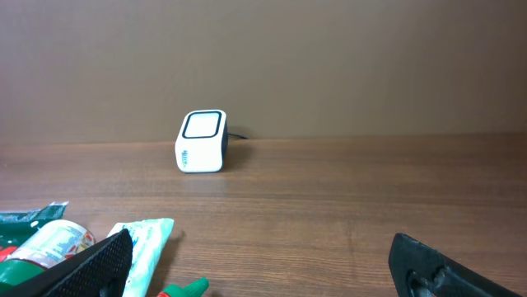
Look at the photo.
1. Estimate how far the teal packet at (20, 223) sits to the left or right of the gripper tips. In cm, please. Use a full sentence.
The left-right offset of the teal packet at (20, 223) with respect to the end effector is 34.0 centimetres left.
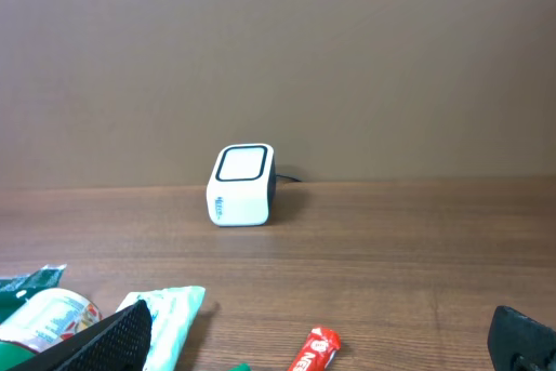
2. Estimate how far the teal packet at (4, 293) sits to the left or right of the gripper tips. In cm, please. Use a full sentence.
The left-right offset of the teal packet at (4, 293) with respect to the end effector is 34.1 centimetres left.
